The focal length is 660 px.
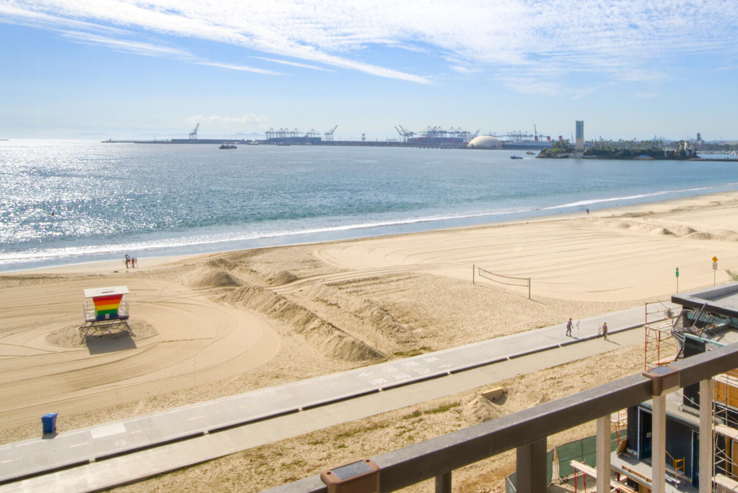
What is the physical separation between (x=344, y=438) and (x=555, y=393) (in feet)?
13.5

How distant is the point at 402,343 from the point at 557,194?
5432cm

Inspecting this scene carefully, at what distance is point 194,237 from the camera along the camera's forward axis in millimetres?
42346

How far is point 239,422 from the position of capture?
13.2 meters

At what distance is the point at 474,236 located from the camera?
37.9 metres

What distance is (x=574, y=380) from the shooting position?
13.8m

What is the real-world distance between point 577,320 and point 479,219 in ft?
95.4

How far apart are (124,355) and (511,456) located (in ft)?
38.4

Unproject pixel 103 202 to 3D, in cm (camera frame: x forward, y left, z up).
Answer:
(6349, 2326, 453)

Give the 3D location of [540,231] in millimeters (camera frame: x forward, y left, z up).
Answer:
(38958, -10483, 1042)

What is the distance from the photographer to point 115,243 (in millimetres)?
41110

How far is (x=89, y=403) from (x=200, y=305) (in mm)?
8387

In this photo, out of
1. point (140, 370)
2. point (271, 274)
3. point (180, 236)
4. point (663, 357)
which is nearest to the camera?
point (663, 357)

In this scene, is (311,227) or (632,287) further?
(311,227)

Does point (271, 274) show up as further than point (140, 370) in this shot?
Yes

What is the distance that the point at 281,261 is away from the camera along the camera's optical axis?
31.0 meters

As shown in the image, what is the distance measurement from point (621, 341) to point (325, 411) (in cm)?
781

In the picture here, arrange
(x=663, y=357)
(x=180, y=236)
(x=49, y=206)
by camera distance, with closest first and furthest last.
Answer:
(x=663, y=357)
(x=180, y=236)
(x=49, y=206)

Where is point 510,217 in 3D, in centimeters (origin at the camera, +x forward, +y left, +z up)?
(4862, -1081, 231)

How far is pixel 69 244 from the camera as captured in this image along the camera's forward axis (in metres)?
41.0

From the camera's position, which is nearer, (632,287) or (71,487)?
(71,487)

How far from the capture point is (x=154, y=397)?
51.8 ft

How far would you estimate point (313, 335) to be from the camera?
64.7 ft
